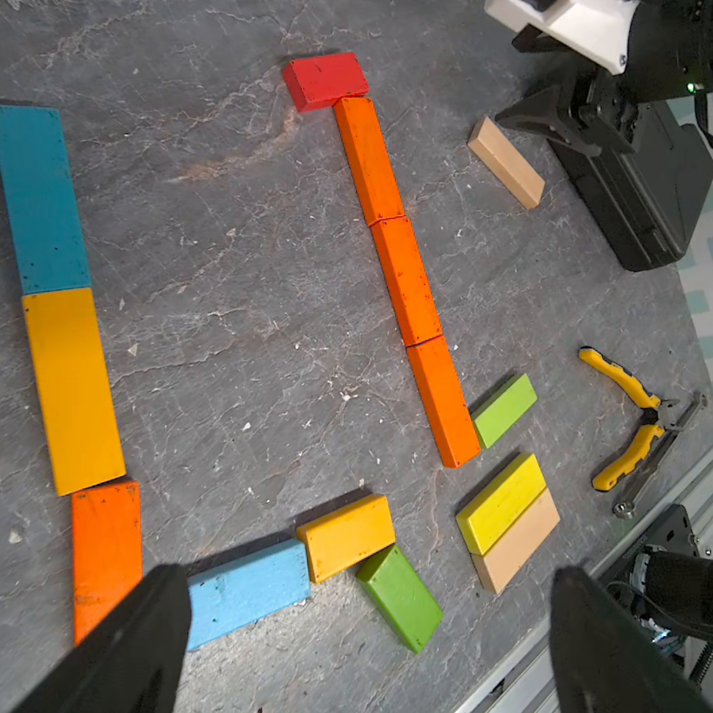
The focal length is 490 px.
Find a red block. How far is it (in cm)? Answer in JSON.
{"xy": [323, 79], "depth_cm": 35.5}
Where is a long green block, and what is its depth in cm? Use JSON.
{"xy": [499, 413], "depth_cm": 39.6}
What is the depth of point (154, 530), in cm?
25.7
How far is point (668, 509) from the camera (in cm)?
51.7
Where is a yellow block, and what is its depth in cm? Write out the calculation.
Position in the image: (63, 330)
Edges: (56, 292), (91, 485)
Span in pixels = √((91 − 56)² + (485 − 292)²) = 196 px
Real span ≈ 8.9 cm
Distance = focal length × real span / span in pixels = 490 × 8.9 / 196 = 22.2 cm
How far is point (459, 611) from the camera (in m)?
0.352
